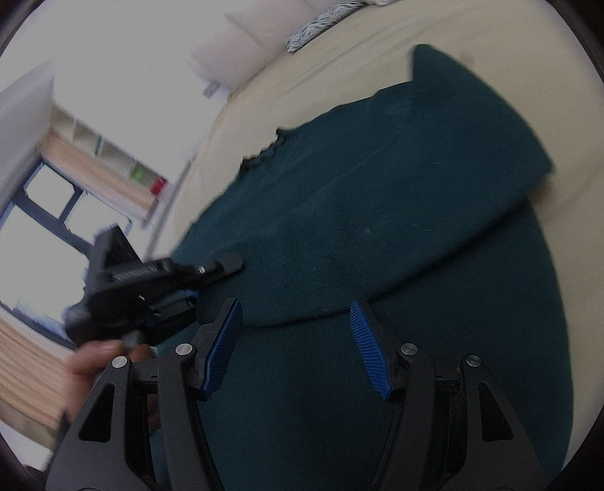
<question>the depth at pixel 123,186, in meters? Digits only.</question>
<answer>2.09</answer>
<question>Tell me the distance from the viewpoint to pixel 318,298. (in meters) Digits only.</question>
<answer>0.14</answer>
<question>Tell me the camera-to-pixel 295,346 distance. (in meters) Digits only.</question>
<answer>0.14</answer>
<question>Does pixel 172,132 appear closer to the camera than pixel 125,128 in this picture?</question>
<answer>No</answer>
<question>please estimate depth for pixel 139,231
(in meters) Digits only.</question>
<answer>2.33</answer>
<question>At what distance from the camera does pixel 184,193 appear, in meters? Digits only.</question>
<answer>0.73</answer>
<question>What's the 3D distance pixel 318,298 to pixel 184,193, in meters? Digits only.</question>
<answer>0.75</answer>
